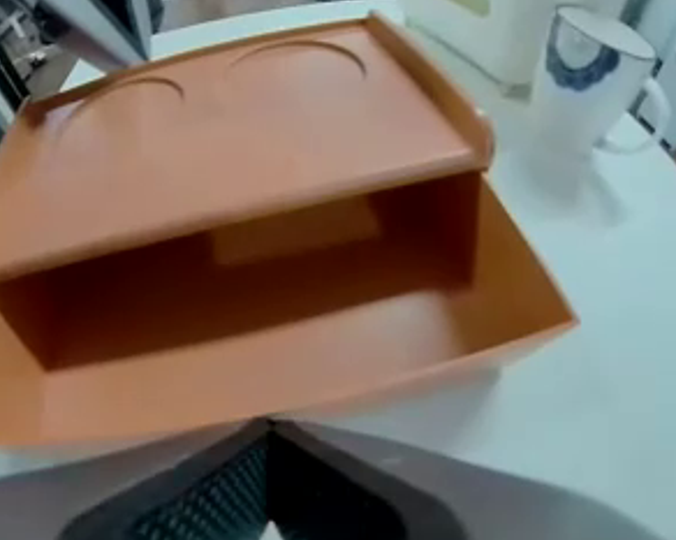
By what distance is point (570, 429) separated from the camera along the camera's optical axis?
0.504 ft

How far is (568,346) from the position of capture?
0.176 metres

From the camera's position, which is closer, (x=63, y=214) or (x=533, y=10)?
(x=63, y=214)

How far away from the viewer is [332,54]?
0.624 ft

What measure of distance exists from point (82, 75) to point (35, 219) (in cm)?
32.1

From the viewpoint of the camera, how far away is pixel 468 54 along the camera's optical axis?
296 mm

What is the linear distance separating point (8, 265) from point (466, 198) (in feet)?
0.725

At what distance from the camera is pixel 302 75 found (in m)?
0.179

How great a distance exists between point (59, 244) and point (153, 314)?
0.068 m

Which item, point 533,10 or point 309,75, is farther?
point 533,10

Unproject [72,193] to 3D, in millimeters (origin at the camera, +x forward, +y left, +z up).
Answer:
(133, 123, 36)

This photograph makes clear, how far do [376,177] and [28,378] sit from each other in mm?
202

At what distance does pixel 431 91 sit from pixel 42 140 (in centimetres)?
22.1

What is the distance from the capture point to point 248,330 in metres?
0.175

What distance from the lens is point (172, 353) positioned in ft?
0.544

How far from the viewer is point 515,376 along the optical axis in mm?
168

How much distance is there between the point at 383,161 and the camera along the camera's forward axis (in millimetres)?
146

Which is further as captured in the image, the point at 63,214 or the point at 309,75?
the point at 309,75

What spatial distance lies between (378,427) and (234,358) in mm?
77

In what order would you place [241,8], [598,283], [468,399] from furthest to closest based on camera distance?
[241,8]
[598,283]
[468,399]

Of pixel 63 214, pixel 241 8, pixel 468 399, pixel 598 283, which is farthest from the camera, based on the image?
pixel 241 8

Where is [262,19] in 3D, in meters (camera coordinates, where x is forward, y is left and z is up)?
(0.373, 0.085, 0.314)

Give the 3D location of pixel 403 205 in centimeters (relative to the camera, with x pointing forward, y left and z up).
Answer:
(21.6, -4.1, 4.0)
